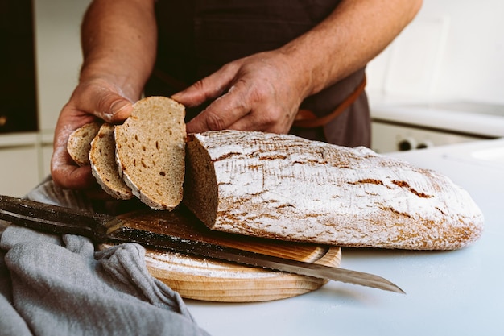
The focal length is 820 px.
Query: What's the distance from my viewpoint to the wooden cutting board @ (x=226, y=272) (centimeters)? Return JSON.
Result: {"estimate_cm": 76.8}
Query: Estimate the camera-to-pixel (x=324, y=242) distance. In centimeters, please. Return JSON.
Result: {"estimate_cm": 83.6}
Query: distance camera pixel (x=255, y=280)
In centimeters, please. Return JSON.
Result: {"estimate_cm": 75.2}
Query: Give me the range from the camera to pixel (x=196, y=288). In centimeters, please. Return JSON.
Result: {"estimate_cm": 75.3}
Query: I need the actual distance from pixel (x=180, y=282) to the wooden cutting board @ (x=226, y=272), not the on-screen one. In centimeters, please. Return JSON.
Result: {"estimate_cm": 4.4}
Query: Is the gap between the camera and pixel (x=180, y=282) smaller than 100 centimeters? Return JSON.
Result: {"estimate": true}
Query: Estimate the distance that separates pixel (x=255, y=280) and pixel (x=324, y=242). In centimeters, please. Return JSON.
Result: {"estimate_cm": 11.3}
